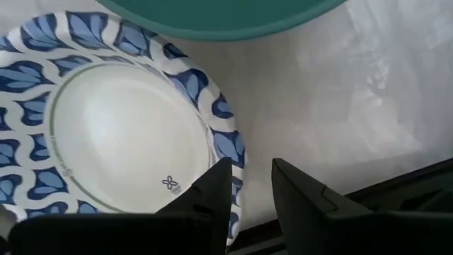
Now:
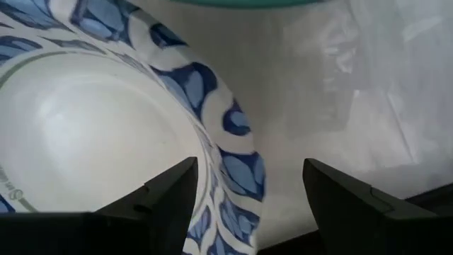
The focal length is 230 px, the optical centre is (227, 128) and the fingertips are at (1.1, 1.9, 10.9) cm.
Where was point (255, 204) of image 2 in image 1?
[238, 170]
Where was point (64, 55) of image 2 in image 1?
[105, 66]
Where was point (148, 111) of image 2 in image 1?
[163, 106]
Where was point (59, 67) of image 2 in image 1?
[101, 74]
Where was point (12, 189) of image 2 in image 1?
[65, 168]
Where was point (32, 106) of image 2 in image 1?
[82, 104]
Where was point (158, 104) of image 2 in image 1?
[170, 100]
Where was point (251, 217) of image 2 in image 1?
[235, 181]
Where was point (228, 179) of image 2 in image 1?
[219, 152]
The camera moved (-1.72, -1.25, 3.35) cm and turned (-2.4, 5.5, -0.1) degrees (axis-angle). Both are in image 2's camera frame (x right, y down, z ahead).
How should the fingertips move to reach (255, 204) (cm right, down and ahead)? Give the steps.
Match in image 1: (238, 170)
Lens distortion: small
Corrected for the turn = (238, 170) rotated by (2.4, -5.5, 0.1) degrees = (216, 160)
Shift in y = 160 - 204 = -44 px
Pixels from centre = 160 - 128 = 32 px
Depth = (focal length × move down - pixels from centre × move ahead) / shift = (230 × (-1.25) - 32 × 3.35) / (-44) = (-287.5 - 107.2) / (-44) = -394.7 / (-44) = 9.0 cm
Right of the camera = (x - centre x) × depth / focal length = (255 - 227) × 9.0 / 230 = 1.1 cm
Down from the camera = (y - centre y) × depth / focal length = (204 - 128) × 9.0 / 230 = 3.0 cm
Offset = (right, down, depth) - fingertips = (1.1, 3.0, 9.0) - (1.1, 1.9, 10.9) = (0.0, 1.1, -1.9) cm
Between the fingers? yes
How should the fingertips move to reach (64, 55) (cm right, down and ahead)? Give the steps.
Match in image 1: (105, 66)
Lens distortion: small
Corrected for the turn = (105, 66) rotated by (2.4, -5.5, 0.1) degrees = (73, 51)
Shift in x = 73 - 64 = 9 px, too small to triangulate
Estimated depth ≈ 10.9 cm
Right of the camera ≈ -7.9 cm
Down from the camera ≈ -3.5 cm
Offset = (right, down, depth) - fingertips = (-7.9, -3.5, 10.9) - (1.1, 1.9, 10.9) = (-9.0, -5.4, 0.0) cm
Between the fingers? no
